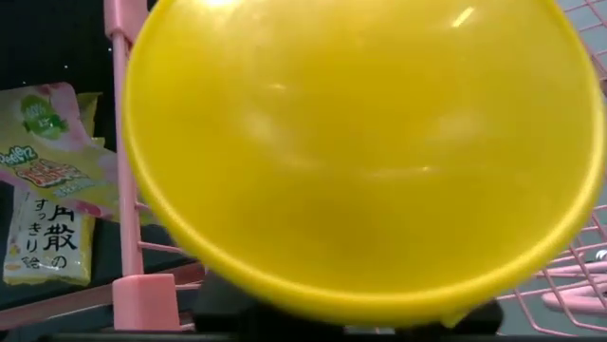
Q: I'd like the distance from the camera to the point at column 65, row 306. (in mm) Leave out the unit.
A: 414
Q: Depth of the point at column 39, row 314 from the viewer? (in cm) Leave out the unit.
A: 42.2
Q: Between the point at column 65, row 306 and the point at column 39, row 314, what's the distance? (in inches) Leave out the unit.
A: 1.7
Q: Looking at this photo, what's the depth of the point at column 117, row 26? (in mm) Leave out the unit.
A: 189
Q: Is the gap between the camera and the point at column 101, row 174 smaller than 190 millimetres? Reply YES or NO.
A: NO
